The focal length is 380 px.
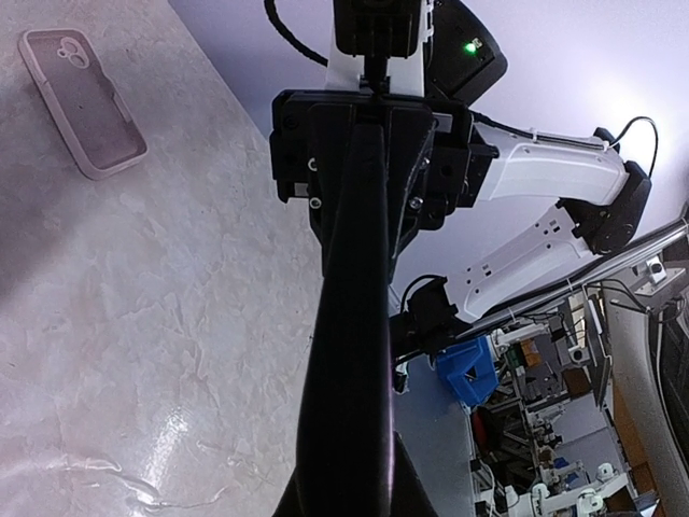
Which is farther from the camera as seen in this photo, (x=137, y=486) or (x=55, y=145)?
(x=55, y=145)

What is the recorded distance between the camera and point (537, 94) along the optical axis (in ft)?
1.754

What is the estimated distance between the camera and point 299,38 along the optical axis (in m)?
0.511

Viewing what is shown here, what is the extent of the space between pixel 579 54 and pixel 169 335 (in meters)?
0.689

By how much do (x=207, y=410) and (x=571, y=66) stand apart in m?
0.687

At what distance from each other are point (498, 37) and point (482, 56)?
381 millimetres

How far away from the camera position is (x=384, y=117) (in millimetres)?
163

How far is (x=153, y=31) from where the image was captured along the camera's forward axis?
1.227 ft

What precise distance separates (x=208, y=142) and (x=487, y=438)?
11.734 ft

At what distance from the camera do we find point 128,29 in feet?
1.077

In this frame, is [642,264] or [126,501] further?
[642,264]

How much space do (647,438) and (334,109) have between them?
5591 millimetres

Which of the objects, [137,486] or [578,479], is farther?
[578,479]

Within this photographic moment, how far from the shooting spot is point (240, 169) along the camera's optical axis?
1.463 feet

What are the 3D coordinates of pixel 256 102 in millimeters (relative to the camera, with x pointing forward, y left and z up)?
(557, 141, 247)

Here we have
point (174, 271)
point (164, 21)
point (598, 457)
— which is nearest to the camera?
point (174, 271)

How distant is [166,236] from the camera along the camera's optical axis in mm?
290

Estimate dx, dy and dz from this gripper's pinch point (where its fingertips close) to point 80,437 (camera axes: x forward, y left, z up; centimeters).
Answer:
(6.3, 14.7, -4.7)

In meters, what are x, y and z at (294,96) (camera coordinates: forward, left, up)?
(0.173, 0.025, 0.079)

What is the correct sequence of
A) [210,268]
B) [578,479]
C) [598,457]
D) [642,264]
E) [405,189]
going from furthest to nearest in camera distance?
1. [598,457]
2. [578,479]
3. [642,264]
4. [210,268]
5. [405,189]

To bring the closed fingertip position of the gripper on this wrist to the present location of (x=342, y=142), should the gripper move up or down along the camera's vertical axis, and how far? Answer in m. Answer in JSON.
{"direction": "up", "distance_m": 0.098}

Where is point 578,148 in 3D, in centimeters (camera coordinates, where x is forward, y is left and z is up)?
(32.0, -23.3, 11.1)

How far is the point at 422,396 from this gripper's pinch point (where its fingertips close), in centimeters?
63.6

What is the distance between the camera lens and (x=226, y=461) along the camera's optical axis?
0.797 ft

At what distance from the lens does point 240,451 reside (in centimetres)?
26.0

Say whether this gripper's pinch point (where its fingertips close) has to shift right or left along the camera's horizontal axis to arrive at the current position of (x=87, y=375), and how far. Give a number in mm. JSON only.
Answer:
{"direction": "left", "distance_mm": 152}

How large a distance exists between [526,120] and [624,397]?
15.756ft
